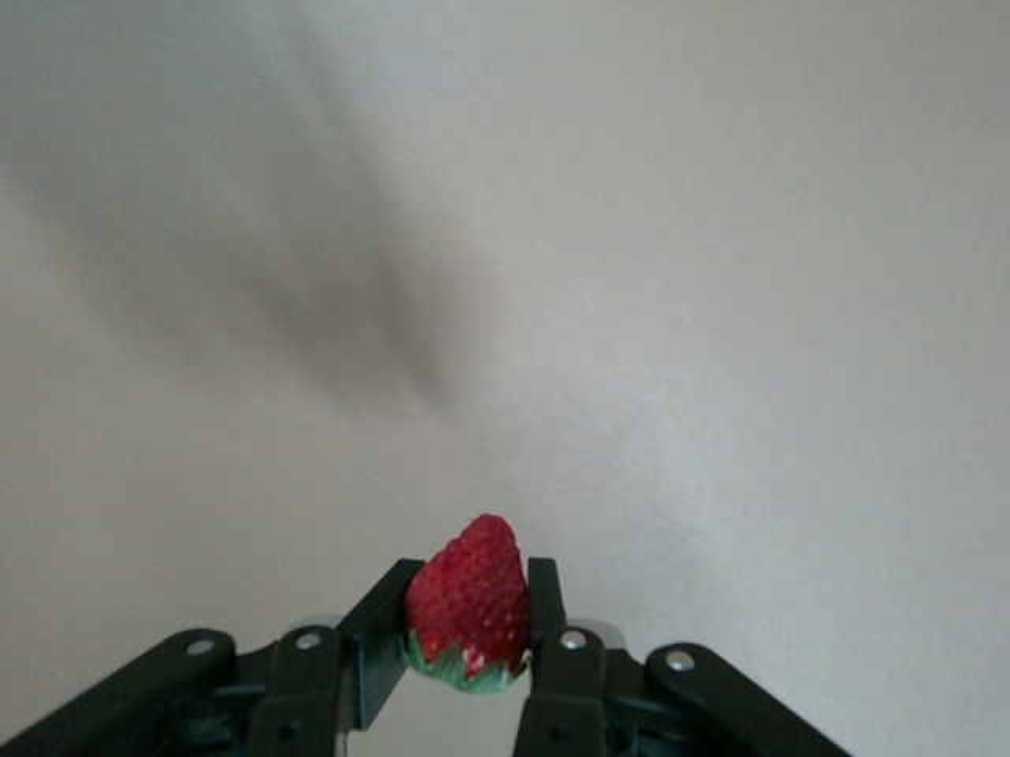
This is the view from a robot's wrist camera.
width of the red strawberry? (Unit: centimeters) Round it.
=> It measures about 3 cm.
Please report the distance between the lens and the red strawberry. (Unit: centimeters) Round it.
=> Approximately 13 cm.
